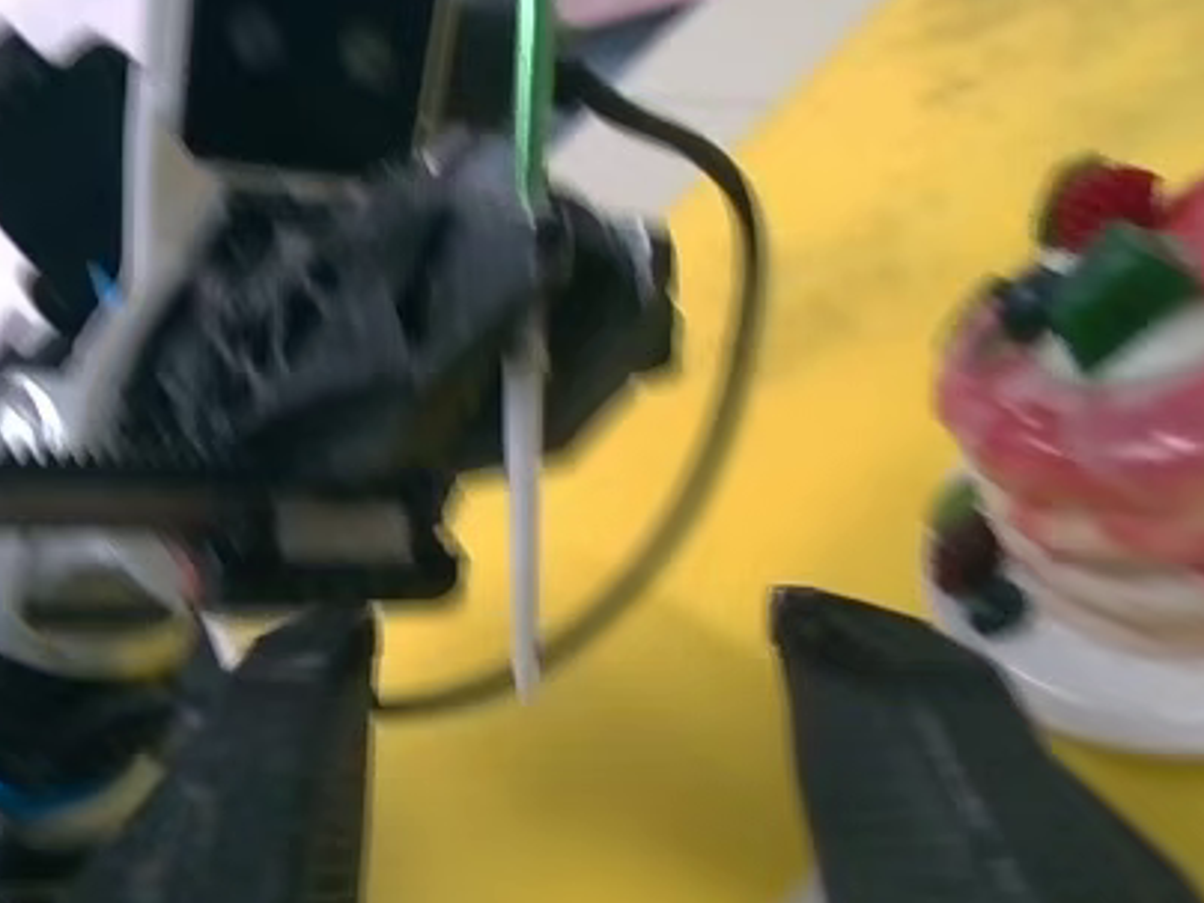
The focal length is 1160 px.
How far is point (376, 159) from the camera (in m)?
0.182
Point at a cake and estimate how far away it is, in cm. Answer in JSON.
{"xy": [1184, 409], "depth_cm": 19.9}
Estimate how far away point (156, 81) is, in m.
0.169
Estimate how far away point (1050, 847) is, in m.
0.063
